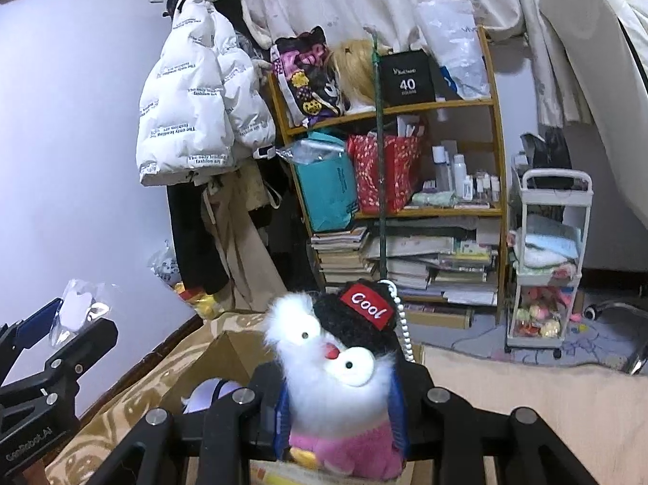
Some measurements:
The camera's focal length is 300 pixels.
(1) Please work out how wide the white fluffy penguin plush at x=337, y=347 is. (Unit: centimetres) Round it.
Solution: 4 cm
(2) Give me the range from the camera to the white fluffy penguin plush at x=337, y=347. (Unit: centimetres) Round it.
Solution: 10 cm
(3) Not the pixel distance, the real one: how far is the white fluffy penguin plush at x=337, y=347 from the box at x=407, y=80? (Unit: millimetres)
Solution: 840 mm
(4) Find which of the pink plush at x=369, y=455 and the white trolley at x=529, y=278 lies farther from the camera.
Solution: the white trolley
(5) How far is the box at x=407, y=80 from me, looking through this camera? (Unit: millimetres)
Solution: 704 mm
